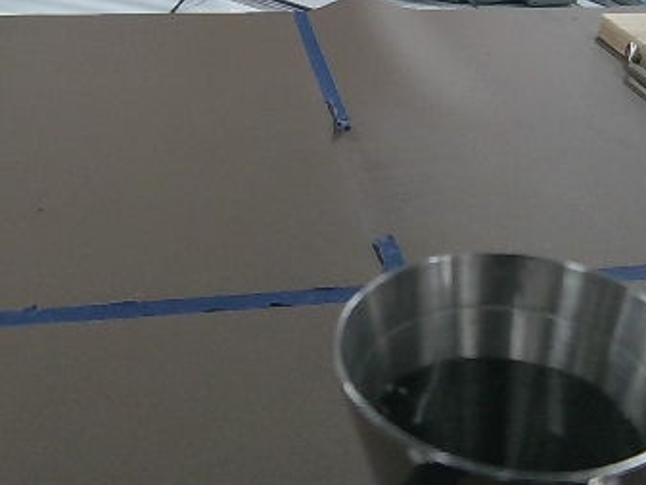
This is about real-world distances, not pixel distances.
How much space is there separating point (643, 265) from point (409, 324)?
8.80 inches

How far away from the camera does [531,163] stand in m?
0.447

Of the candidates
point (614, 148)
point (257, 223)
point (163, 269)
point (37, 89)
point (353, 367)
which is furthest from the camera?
point (37, 89)

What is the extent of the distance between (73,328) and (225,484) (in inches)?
3.79

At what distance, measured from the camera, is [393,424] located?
0.163 m

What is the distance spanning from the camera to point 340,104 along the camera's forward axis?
1.690 ft

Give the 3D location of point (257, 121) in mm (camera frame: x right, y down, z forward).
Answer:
(-36, -67, 493)

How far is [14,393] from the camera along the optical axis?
0.972 feet

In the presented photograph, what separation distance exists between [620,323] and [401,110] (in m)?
0.359

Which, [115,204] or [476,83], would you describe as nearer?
[115,204]

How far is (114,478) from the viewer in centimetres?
26.3

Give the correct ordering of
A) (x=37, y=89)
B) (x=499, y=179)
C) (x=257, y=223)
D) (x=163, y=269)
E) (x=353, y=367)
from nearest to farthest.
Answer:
(x=353, y=367)
(x=163, y=269)
(x=257, y=223)
(x=499, y=179)
(x=37, y=89)

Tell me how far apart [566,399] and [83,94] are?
1.383 feet

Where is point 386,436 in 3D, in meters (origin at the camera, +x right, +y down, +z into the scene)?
(0.011, 0.032, 0.151)

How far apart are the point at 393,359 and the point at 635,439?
4.6 centimetres

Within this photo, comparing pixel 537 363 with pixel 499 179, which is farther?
pixel 499 179

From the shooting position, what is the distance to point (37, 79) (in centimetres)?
55.2

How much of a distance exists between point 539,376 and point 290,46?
472mm

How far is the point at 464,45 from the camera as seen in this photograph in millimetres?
621

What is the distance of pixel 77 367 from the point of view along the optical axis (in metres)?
0.308

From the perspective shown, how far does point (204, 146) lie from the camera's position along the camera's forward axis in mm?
465

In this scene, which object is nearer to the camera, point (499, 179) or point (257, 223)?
point (257, 223)

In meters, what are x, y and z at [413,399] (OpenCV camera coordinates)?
(0.017, 0.030, 0.171)
